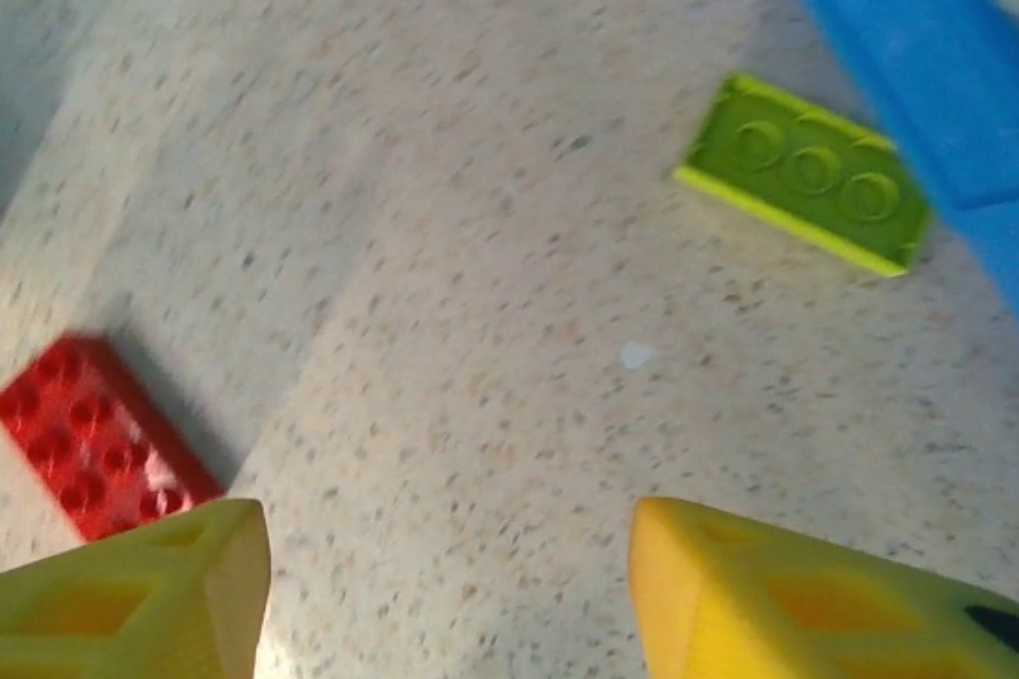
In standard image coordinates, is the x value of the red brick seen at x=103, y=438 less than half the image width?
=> Yes
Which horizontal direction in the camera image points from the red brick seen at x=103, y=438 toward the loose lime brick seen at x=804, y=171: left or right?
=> Right
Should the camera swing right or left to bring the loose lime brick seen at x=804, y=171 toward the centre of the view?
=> Right
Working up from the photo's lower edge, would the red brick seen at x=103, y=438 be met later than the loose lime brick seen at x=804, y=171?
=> No
